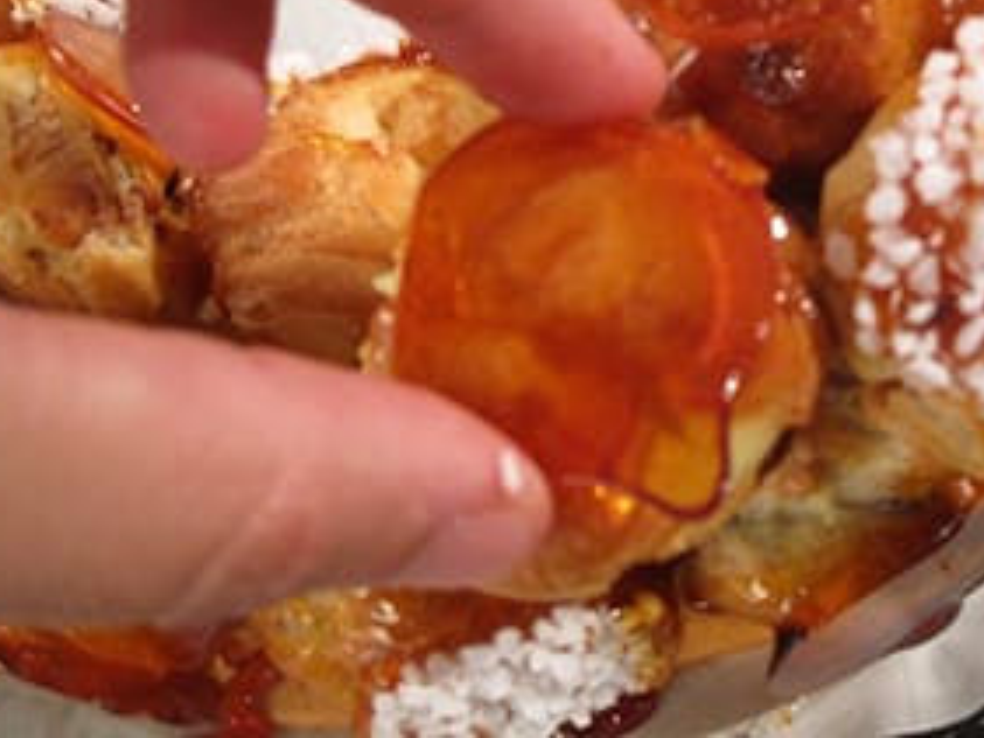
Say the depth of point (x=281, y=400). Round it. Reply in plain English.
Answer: It's roughly 0.26 m from the lens.
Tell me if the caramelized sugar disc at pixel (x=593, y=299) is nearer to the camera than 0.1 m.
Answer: no
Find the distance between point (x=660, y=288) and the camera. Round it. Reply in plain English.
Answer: Looks like 0.29 m.
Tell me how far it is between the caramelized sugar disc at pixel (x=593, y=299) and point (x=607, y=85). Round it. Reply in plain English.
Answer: Approximately 0.02 m.
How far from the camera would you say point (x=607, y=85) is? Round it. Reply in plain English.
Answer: Around 0.29 m.
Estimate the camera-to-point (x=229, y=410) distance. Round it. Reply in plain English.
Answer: The depth is 0.26 m.
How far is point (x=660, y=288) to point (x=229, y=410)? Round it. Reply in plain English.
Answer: About 0.05 m, straight-line.
